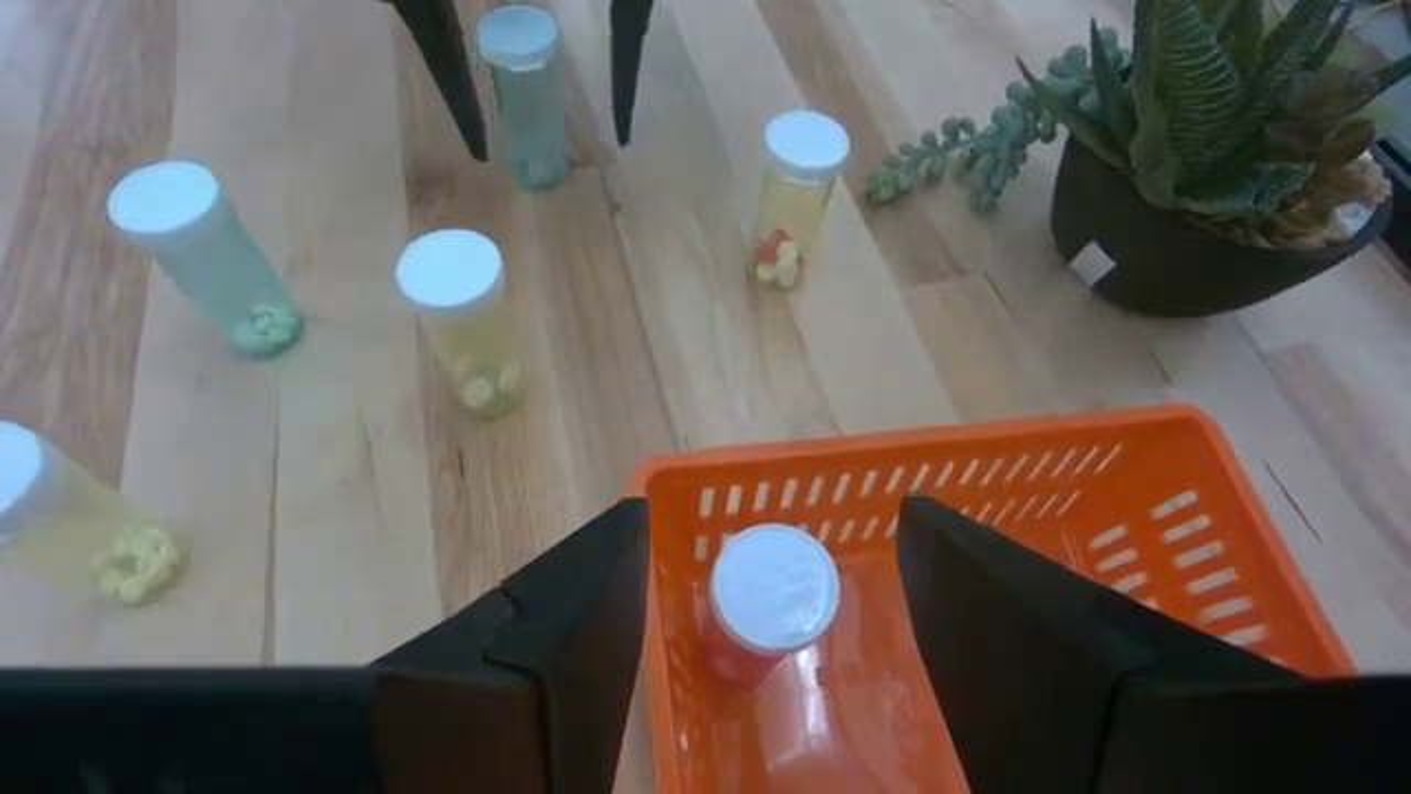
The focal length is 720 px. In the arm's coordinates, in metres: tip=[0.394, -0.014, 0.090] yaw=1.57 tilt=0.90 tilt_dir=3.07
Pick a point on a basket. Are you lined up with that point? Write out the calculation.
Basket: pixel (1114, 488)
Going straight down, the gripper lands at: (740, 597)
Gap right in the image ≈ 0.114 m
Gap up in the image ≈ 0.044 m
Image right, in the arm's axes = (cos(yaw), sin(yaw)) = (cos(1.57), sin(1.57)) = (0.001, 1.000)
Image up, in the arm's axes = (-sin(yaw), cos(yaw)) = (-1.000, 0.001)
Move = gap right * image right + gap up * image up = 0.114 * (0.001, 1.000) + 0.044 * (-1.000, 0.001) = (-0.044, 0.114) m
New position = tip + move = (0.394, -0.014) + (-0.044, 0.114) = (0.350, 0.100) m
Distance to move = sqrt((-0.044)^2 + 0.114^2) = 0.122 m
Lined up (within 0.02 m)? 0.122 >= 0.02, so no
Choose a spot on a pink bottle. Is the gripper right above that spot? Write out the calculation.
Pink bottle: pixel (777, 572)
Going straight down, the gripper lands at: (740, 597)
Gap right in the image ≈ 0.008 m
Gap up in the image ≈ 0.006 m
Image right, in the arm's axes = (cos(yaw), sin(yaw)) = (cos(1.57), sin(1.57)) = (0.001, 1.000)
Image up, in the arm's axes = (-sin(yaw), cos(yaw)) = (-1.000, 0.001)
Move = gap right * image right + gap up * image up = 0.008 * (0.001, 1.000) + 0.006 * (-1.000, 0.001) = (-0.006, 0.008) m
New position = tip + move = (0.394, -0.014) + (-0.006, 0.008) = (0.388, -0.006) m
Distance to move = sqrt((-0.006)^2 + 0.008^2) = 0.010 m
Lined up (within 0.02 m)? 0.010 < 0.02, so yes
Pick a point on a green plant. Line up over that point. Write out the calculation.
Green plant: pixel (1193, 109)
Going straight down, the gripper lands at: (740, 597)
Gap right in the image ≈ 0.130 m
Gap up in the image ≈ 0.135 m
Image right, in the arm's axes = (cos(yaw), sin(yaw)) = (cos(1.57), sin(1.57)) = (0.001, 1.000)
Image up, in the arm's axes = (-sin(yaw), cos(yaw)) = (-1.000, 0.001)
Move = gap right * image right + gap up * image up = 0.130 * (0.001, 1.000) + 0.135 * (-1.000, 0.001) = (-0.135, 0.130) m
New position = tip + move = (0.394, -0.014) + (-0.135, 0.130) = (0.259, 0.116) m
Distance to move = sqrt((-0.135)^2 + 0.130^2) = 0.187 m
Lined up to begin with (within 0.02 m)? 0.187 >= 0.02, so no
